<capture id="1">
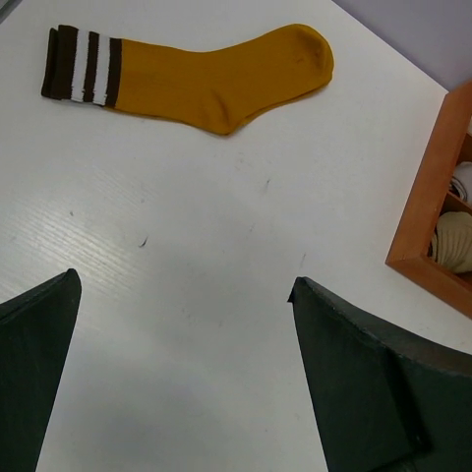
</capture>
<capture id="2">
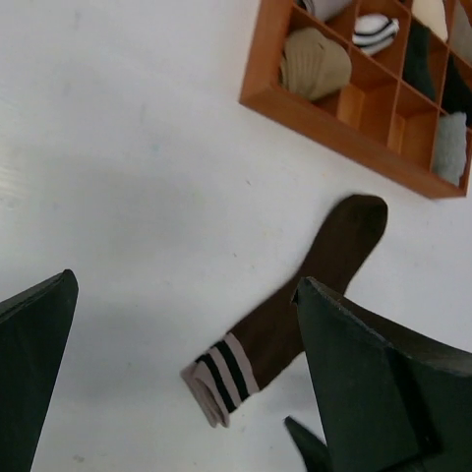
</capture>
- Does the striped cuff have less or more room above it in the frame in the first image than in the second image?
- less
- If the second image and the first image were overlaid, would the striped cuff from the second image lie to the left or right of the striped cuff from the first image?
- right
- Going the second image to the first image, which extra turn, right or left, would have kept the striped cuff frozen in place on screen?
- left
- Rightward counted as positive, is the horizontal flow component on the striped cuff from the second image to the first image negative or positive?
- negative
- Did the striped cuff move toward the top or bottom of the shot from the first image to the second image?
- bottom
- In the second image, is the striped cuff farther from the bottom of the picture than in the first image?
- no
